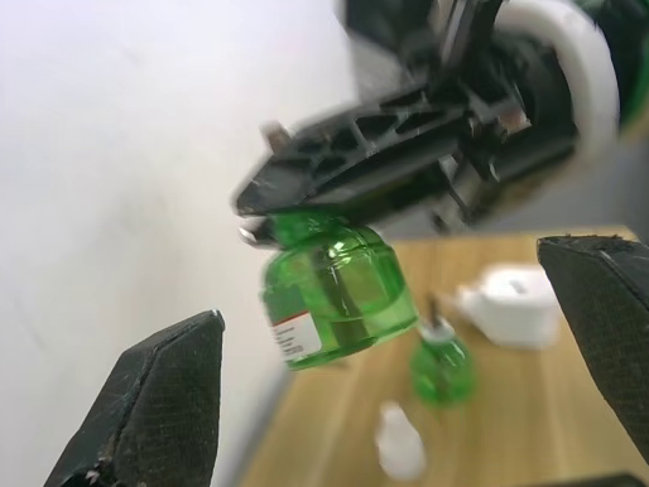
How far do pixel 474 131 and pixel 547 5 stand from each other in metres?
0.043

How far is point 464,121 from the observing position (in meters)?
0.144

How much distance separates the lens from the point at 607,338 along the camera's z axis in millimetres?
77

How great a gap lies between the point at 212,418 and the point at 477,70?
0.120m

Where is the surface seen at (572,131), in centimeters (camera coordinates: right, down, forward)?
(7.5, -3.4, 14.8)

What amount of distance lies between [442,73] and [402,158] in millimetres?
30

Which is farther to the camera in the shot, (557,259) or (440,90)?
(440,90)

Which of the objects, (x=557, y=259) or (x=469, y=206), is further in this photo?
(x=469, y=206)

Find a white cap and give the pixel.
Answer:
(400,444)

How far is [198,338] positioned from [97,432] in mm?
31

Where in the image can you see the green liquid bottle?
(335, 288)

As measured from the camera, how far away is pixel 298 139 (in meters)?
0.144

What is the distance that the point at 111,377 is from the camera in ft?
0.261

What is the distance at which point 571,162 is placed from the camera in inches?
5.99

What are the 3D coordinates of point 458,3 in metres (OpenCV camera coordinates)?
(0.037, -0.065, 0.136)

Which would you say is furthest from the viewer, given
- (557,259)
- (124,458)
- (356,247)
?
(356,247)

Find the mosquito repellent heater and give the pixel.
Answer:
[510,308]

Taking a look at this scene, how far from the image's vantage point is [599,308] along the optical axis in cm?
8.0

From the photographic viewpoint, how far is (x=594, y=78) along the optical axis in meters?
0.143

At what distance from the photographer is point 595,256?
3.24 inches
